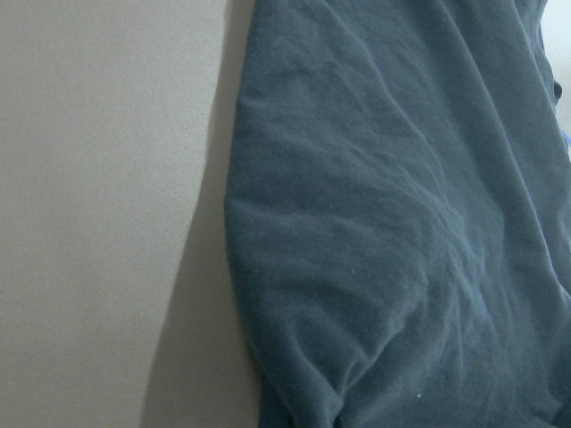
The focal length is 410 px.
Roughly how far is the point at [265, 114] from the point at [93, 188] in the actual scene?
0.081 m

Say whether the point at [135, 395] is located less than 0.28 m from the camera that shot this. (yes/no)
yes

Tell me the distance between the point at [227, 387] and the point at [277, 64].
0.145 m

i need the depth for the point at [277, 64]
0.198 m

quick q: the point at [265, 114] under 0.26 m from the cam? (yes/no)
yes

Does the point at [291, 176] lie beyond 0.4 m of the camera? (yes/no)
no

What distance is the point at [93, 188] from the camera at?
0.146 m

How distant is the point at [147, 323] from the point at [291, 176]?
0.084 m

